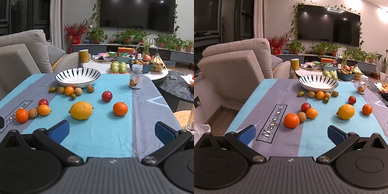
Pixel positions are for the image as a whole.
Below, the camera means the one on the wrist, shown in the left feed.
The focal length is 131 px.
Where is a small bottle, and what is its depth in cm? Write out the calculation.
Position in the image: (136, 79)
Edge pixels: (134, 88), (138, 64)
Size in pixels = √((138 − 134)² + (88 − 64)²) = 24 px
Actual size ≈ 9.2 cm
Depth = focal length × actual size / size in pixels = 131 × 9.2 / 24 = 50.2 cm
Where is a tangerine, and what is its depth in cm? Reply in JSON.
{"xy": [120, 109], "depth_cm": 33.1}
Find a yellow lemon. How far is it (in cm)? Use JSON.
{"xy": [81, 110], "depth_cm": 30.3}
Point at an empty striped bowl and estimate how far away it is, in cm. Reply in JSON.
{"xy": [78, 77], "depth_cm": 55.8}
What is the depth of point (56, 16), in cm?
202.3
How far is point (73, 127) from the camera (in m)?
0.294
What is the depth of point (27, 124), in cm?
27.9
